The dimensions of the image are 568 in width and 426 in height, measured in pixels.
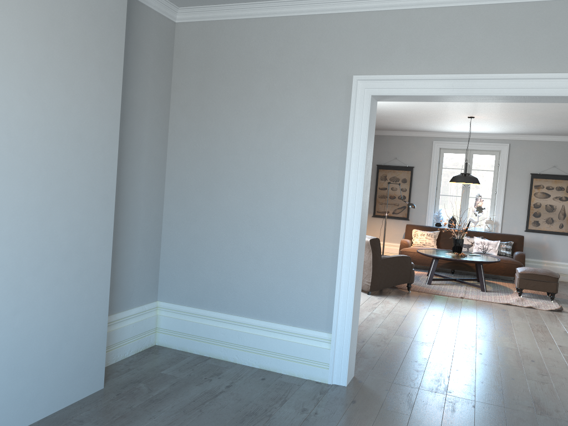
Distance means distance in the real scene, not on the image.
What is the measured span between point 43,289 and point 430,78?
2677 millimetres

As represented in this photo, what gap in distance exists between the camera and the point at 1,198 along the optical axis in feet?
7.82

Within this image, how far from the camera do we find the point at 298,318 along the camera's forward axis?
3658 mm

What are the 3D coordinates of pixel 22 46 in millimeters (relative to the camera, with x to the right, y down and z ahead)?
(-1283, -802, 2413)

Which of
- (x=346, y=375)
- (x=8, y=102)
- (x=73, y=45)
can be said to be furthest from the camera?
(x=346, y=375)

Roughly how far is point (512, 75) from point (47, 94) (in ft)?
8.91

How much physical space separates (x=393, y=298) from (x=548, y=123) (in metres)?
4.06

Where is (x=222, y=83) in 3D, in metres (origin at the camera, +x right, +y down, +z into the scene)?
(-0.49, -0.99, 3.86)

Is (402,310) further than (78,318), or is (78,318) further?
(402,310)

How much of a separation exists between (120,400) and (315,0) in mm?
2970

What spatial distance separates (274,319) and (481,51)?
2.35m

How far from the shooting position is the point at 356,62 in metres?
3.47

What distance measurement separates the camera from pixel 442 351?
4.48 m

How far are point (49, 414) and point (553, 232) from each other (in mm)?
9264

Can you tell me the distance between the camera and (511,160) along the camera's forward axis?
9664mm

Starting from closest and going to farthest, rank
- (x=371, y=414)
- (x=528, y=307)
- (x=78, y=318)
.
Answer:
(x=78, y=318) < (x=371, y=414) < (x=528, y=307)

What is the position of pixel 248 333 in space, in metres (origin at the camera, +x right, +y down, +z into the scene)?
(-0.27, 0.95, 3.76)

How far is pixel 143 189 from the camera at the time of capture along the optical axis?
3817 millimetres

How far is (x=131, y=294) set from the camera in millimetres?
3791

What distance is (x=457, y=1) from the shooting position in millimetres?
3193

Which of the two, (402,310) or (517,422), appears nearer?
(517,422)

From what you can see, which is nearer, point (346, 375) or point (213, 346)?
point (346, 375)

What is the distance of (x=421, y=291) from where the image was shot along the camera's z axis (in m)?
7.20
